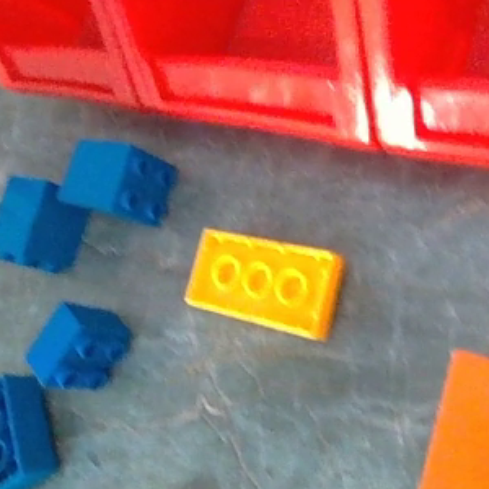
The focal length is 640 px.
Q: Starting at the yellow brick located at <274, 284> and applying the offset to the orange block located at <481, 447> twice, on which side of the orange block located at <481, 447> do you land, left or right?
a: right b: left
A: a
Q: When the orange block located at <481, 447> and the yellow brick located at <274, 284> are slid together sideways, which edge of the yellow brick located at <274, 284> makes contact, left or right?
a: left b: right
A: b
